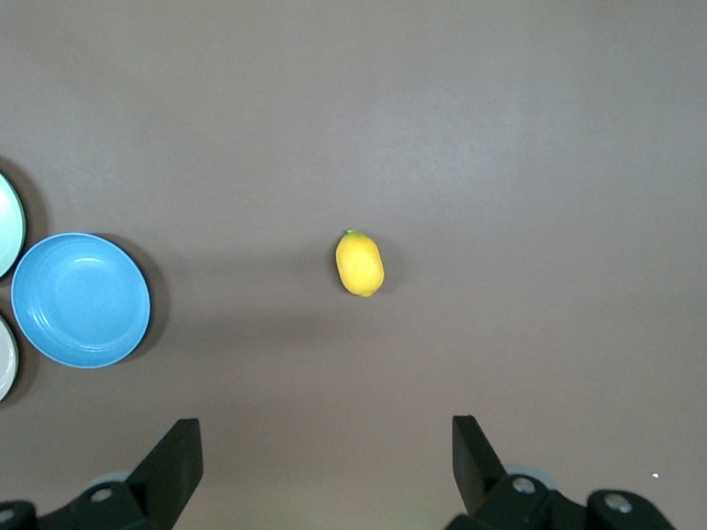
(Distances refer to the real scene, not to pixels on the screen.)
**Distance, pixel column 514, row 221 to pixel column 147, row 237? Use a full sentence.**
Measured in 3D, the distance from pixel column 514, row 221 to pixel column 147, row 237 is 20.5in.

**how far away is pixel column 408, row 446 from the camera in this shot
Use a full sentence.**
Measured from the camera, pixel column 408, row 446 is 25.6in away.

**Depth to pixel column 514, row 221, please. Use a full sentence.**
Relative to the camera, pixel column 514, row 221 sits at a depth of 23.4in.

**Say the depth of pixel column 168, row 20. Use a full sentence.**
The distance between the lens and pixel column 168, row 20 is 22.3in.

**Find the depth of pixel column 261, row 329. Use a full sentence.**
Measured from the camera, pixel column 261, row 329 is 24.7in away.

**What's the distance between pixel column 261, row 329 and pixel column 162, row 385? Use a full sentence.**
The 3D distance between pixel column 261, row 329 and pixel column 162, row 385 comes to 7.0in.

